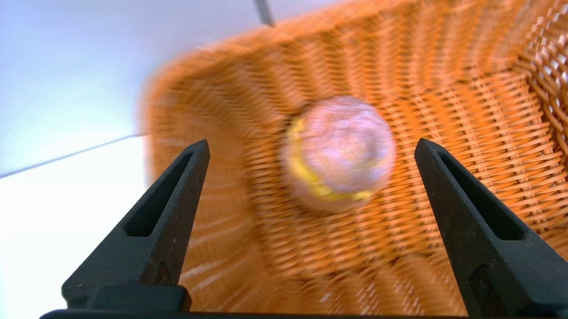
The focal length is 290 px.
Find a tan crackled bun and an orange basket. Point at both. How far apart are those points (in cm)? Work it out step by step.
Tan crackled bun: pixel (338, 151), depth ≈ 16.9 cm
Orange basket: pixel (454, 63), depth ≈ 21.2 cm
Offset in the image plane ≈ 11.5 cm
Depth offset = 21.2 - 16.9 = 4.3 cm
Total distance = √(offset in the image plane² + depth offset²) = √(11.5² + 4.3²) = 12.3 cm
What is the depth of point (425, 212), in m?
0.213
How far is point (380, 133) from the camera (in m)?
0.170
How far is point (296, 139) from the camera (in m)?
0.189
